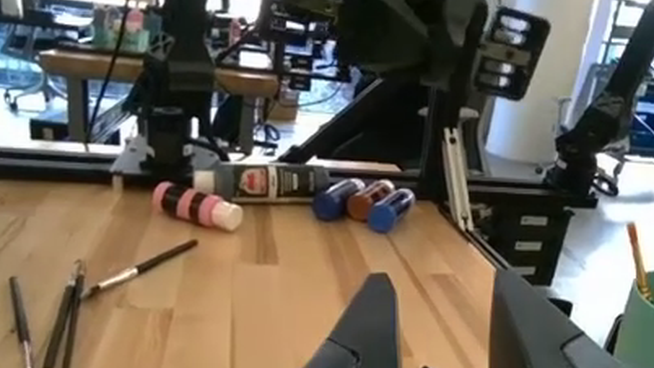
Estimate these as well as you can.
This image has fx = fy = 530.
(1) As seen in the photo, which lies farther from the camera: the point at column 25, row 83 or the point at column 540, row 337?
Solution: That would be the point at column 25, row 83.
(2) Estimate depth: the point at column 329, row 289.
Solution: 47.4 centimetres or so.
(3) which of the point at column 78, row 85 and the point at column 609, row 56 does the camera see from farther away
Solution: The point at column 609, row 56, I'd say.
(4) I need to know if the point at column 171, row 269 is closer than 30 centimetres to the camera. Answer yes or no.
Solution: No
